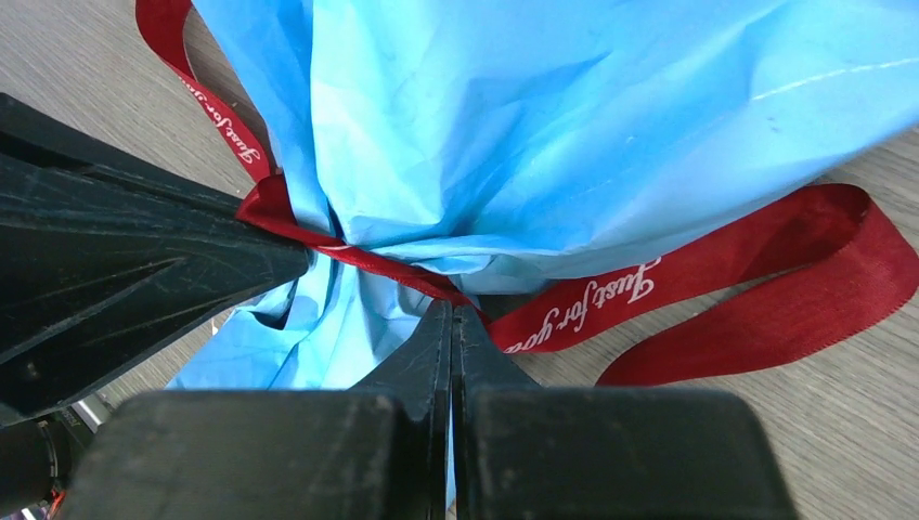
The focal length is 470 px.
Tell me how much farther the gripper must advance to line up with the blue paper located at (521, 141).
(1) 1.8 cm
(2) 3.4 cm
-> 1
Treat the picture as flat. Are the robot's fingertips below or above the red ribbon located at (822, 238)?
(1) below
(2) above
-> 1
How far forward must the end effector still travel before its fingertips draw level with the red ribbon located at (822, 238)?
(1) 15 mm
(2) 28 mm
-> 1
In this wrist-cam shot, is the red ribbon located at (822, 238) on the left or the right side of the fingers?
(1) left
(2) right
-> 2
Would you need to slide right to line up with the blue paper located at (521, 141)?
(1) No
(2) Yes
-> 2
